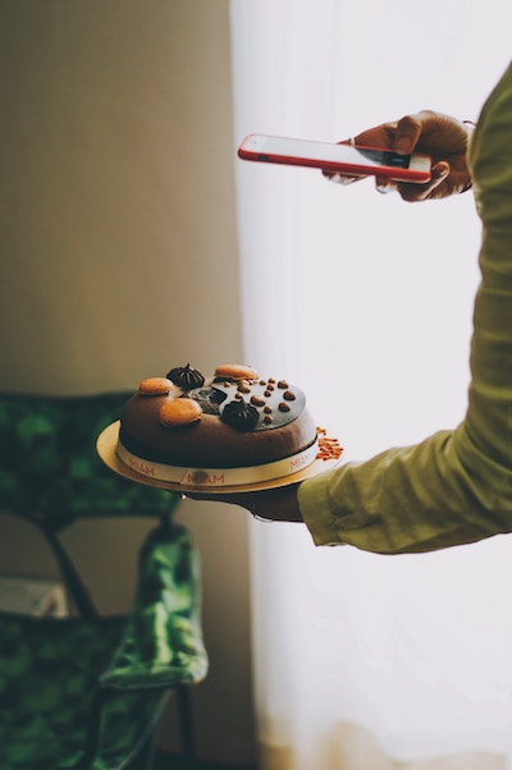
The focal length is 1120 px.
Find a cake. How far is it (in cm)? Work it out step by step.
Pixel: (219, 427)
Edges: (119, 425), (337, 443)
Apparent span = √((337 − 119)² + (443 − 425)²) = 219 px
Real span ≈ 17.8 cm
Distance = focal length × real span ÷ apparent span = 1120 × 17.8 ÷ 219 = 91.0 cm
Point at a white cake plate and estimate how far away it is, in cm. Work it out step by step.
Pixel: (122, 470)
Edges: (99, 454), (332, 467)
Apparent span = √((332 − 99)² + (467 − 454)²) = 233 px
Real span ≈ 19.8 cm
Distance = focal length × real span ÷ apparent span = 1120 × 19.8 ÷ 233 = 95.2 cm
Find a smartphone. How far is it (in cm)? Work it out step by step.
Pixel: (336, 157)
Edges: (238, 147), (428, 170)
Apparent span = √((428 − 238)² + (170 − 147)²) = 191 px
Real span ≈ 16.0 cm
Distance = focal length × real span ÷ apparent span = 1120 × 16.0 ÷ 191 = 93.8 cm
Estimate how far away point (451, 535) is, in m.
0.898
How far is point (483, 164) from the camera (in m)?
0.825
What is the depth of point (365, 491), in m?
0.919
